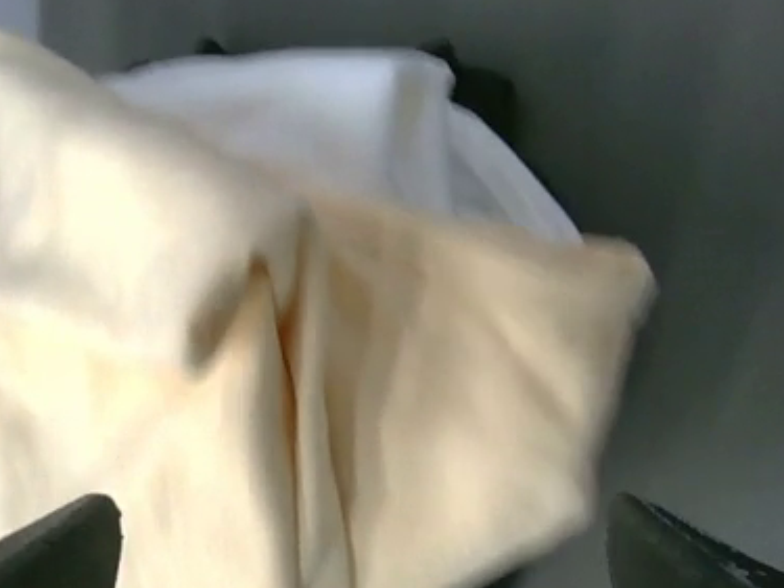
Q: The peach t-shirt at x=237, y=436 sits on which side of the fingers, left or right?
A: left
Q: What advance is still needed to bring the fingertips level with the peach t-shirt, in millimetres? Just the number.
A: 30
